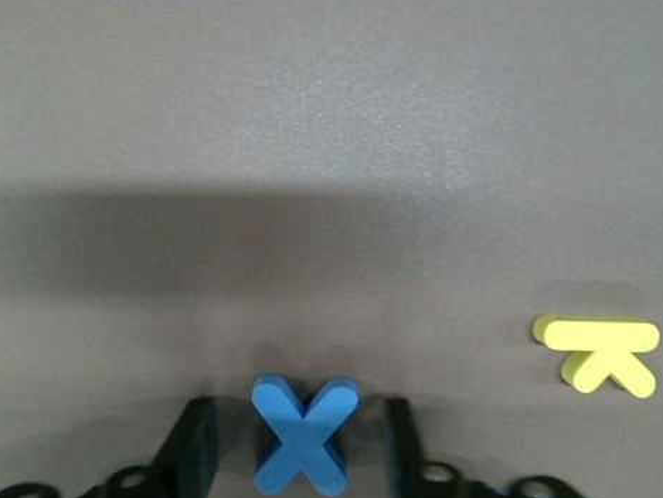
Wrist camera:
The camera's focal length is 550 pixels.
Question: Camera distance of the point at [445, 46]?
Answer: 5.8 inches

Question: What depth would a depth sensor at the camera report for the point at [611, 155]?
Answer: 6.0 inches

Question: So how far is the point at [510, 206] from the point at [152, 229]?
Answer: 3.9 inches

Question: Need depth of the point at [152, 229] from the camera.
Answer: 5.8 inches

Question: depth of the point at [563, 108]
Answer: 5.9 inches

